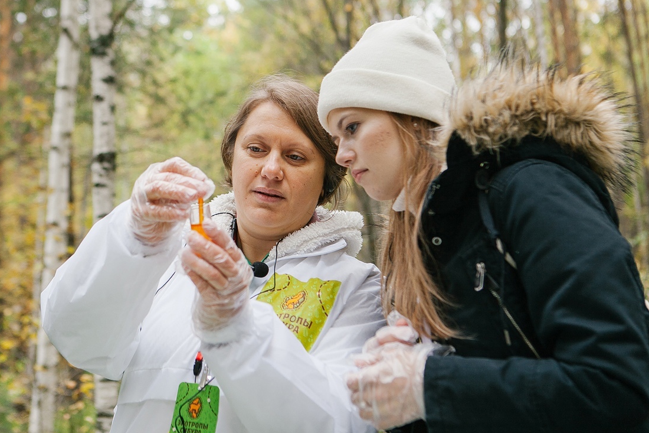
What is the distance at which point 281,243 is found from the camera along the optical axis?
215 centimetres

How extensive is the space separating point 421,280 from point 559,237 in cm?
45

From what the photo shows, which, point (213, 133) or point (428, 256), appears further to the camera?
point (213, 133)

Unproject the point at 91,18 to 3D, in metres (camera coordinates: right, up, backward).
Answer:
(-2.01, 1.71, -4.65)

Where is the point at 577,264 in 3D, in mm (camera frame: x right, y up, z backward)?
(539, -103, -1151)

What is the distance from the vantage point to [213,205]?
2439mm

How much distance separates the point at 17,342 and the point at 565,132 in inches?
304

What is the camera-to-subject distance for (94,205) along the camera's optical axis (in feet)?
14.2

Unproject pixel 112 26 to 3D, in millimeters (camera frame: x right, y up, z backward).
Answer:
(-1812, 1623, -4601)

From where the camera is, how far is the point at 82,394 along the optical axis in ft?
24.8

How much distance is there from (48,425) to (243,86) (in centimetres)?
817

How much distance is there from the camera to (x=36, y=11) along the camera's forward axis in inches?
376

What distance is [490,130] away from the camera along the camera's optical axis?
140 cm

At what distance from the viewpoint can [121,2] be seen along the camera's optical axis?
28.3 feet

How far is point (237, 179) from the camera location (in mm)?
2157

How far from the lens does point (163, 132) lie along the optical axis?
9565 mm

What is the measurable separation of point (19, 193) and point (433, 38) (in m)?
14.1

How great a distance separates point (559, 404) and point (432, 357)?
0.30 metres

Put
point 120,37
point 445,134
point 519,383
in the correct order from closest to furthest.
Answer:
point 519,383 → point 445,134 → point 120,37

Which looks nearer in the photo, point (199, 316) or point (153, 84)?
point (199, 316)

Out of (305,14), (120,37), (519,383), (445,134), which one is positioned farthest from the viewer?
(305,14)

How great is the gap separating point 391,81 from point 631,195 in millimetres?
810
